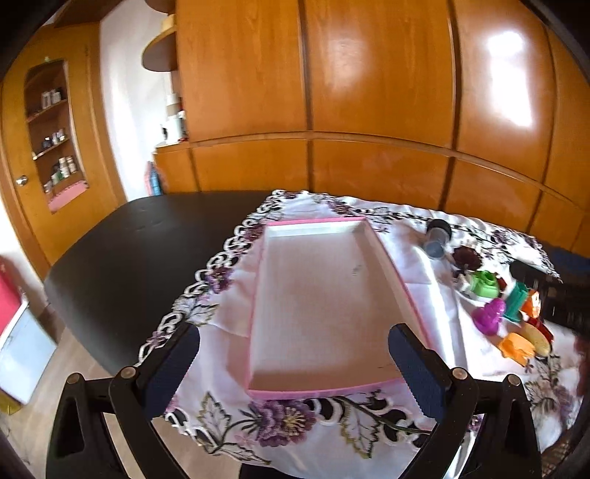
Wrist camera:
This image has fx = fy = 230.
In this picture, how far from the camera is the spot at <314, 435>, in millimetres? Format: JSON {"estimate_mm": 165}
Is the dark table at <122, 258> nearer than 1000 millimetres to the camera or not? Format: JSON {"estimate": true}
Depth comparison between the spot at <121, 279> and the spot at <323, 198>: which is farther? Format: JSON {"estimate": "spot at <323, 198>"}
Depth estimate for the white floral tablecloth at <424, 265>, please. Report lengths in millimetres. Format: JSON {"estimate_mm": 340}
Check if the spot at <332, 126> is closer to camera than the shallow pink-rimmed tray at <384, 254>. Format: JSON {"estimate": false}
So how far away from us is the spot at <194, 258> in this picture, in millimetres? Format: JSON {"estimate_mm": 399}
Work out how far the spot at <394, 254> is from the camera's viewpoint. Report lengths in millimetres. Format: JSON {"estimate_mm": 365}
